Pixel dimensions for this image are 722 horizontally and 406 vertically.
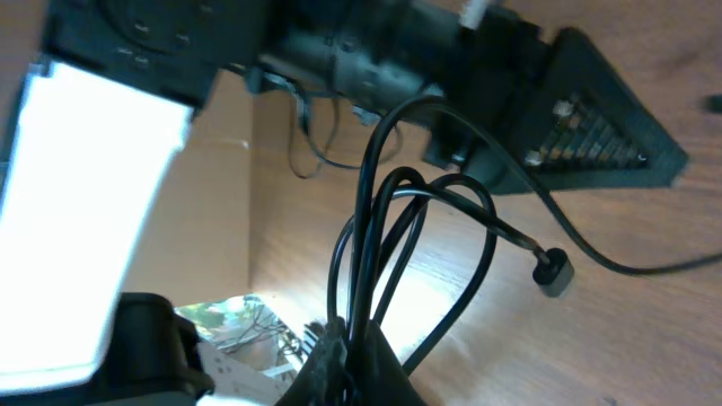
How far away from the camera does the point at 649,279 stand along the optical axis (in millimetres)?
272

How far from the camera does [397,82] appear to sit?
15.9cm

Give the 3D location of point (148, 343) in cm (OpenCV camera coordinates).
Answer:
(-15.9, 10.7, 27.6)

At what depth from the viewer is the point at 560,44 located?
12.7 cm

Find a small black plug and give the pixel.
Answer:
(553,274)

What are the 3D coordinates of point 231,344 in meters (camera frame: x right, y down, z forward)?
(-0.817, 0.921, 2.365)

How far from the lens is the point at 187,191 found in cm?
86.7

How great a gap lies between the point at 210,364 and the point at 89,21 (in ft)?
0.974

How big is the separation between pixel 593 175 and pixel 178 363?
0.991ft

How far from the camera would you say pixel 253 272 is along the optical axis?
95.1 cm

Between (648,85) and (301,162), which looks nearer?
(648,85)

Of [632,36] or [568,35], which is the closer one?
[568,35]

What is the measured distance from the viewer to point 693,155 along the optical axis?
0.821 feet

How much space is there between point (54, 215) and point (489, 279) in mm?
361

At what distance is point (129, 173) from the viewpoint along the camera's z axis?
15.6 cm

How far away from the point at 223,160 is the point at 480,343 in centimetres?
73.5

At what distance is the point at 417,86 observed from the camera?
157 millimetres

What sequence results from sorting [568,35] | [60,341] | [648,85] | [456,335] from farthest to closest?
[456,335]
[648,85]
[60,341]
[568,35]
